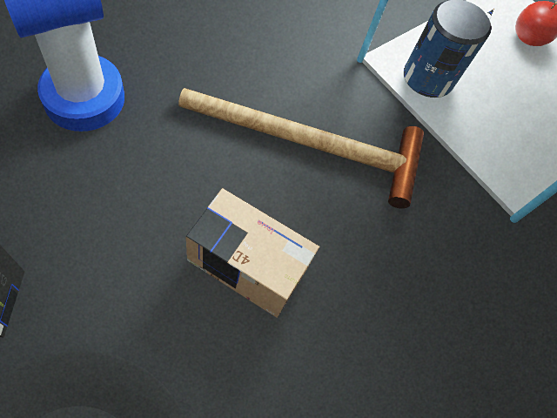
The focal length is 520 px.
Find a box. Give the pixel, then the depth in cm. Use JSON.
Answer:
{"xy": [249, 252], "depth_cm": 52.8}

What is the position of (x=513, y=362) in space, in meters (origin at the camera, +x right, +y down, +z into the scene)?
(0.259, 0.170, 0.593)

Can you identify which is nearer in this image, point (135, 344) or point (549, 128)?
point (135, 344)

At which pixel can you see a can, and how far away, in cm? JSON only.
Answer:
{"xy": [446, 47], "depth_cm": 65.1}

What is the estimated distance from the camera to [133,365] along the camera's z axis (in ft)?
1.68

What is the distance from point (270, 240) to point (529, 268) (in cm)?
33.2

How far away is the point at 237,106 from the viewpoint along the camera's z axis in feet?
2.18

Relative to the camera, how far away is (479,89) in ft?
2.47

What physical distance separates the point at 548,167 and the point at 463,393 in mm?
327

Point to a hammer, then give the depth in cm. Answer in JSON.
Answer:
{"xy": [322, 140], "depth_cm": 66.1}

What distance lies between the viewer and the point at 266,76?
72.5cm

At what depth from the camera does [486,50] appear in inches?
31.10

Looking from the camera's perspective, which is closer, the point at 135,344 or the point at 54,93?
the point at 135,344

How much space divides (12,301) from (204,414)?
0.23 m

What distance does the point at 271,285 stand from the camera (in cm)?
51.6

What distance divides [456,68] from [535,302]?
0.30 metres

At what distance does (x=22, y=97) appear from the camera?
656mm

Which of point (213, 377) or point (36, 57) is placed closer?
point (213, 377)

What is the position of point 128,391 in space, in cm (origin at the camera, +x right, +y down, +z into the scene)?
(-15.0, 18.2, 51.0)

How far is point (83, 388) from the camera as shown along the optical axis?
508 mm
